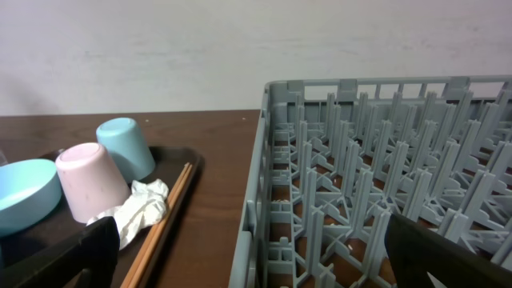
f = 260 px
If you cut the picture in two and binned the half without the pale pink cup located at x=94, y=187, which half, left or right, did you bin? right
Which answer, right or left, is the true side of the gripper where the light-blue cup located at x=120, y=136 sits in the camera view? left
If the photo were a map with north at the top, would the light-blue cup located at x=120, y=136 be south of the pale pink cup located at x=94, y=187? no
